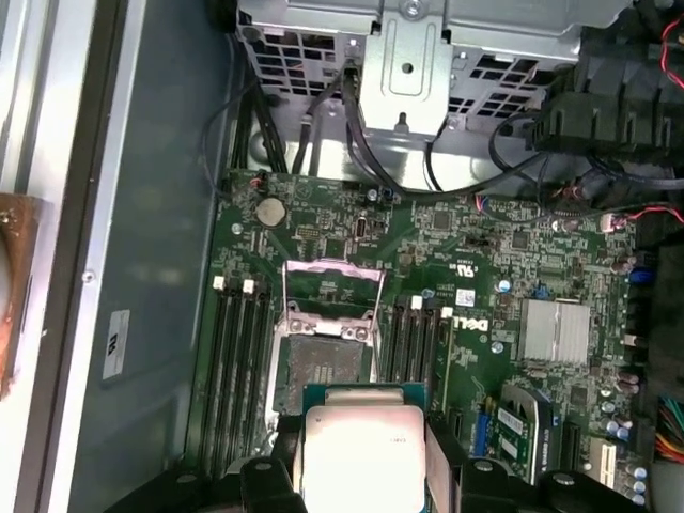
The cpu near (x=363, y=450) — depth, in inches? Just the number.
5.7
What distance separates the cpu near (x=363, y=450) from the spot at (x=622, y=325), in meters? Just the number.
0.249
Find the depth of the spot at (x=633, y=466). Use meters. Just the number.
0.293
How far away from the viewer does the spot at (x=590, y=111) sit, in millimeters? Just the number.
235
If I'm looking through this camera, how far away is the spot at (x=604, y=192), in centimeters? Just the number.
31.3
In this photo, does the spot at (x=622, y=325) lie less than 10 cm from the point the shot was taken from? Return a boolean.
false
